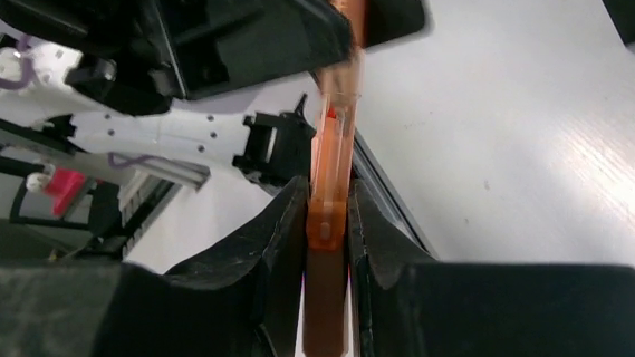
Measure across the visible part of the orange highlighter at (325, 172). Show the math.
Physical size ≈ 1.1 cm
Edges: (312, 172), (350, 174)
Size in pixels = √((350 − 312)² + (174 − 172)²) = 38 px
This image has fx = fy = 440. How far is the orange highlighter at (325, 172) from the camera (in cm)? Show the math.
Depth = focal length × physical size ÷ size in pixels = 440 × 1.1 ÷ 38 = 12.7 cm
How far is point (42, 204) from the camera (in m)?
1.580
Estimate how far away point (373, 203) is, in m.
0.116
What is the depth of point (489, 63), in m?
0.486
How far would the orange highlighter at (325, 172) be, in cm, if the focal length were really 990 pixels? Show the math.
Depth = focal length × physical size ÷ size in pixels = 990 × 1.1 ÷ 38 = 28.7 cm
